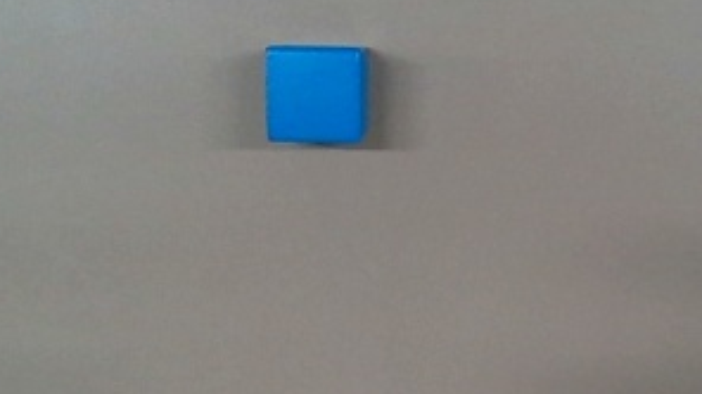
What's the camera's distance to the blue cube?
A) 48.4 cm B) 95.7 cm C) 189.5 cm D) 24.4 cm
A)
open gripper how much for the blue cube?
A) 2.6 cm B) 5.1 cm
B)
